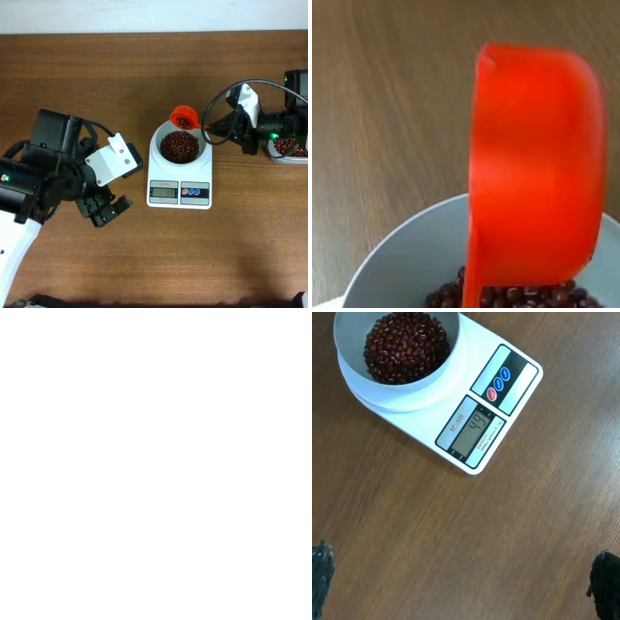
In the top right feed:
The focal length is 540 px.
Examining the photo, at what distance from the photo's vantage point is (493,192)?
3.83 inches

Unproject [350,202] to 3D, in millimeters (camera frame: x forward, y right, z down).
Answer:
(361, -77, 33)

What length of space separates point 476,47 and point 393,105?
0.087m

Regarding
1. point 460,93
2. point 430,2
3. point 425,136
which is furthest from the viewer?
point 430,2

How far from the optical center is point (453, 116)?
0.400 meters

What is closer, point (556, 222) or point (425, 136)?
point (556, 222)

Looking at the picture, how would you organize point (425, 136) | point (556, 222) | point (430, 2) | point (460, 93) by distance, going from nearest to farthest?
point (556, 222)
point (425, 136)
point (460, 93)
point (430, 2)

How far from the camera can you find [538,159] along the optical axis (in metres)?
0.098

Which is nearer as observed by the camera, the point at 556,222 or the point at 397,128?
the point at 556,222

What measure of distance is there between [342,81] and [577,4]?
210mm

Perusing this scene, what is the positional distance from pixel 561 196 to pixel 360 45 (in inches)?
16.77

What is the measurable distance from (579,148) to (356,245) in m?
0.259

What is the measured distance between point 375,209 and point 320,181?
5.6cm

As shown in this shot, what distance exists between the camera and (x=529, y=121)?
100mm

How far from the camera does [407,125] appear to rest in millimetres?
405

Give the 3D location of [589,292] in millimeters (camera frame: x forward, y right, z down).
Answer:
(229, 54, 60)

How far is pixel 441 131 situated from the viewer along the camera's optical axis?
0.391 m

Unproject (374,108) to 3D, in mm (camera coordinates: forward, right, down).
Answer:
(427, -71, -35)

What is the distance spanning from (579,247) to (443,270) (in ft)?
0.487

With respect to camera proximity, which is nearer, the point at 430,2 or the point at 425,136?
the point at 425,136

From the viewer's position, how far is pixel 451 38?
473 mm

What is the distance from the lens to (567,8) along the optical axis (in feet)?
1.532

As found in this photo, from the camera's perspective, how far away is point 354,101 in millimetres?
439
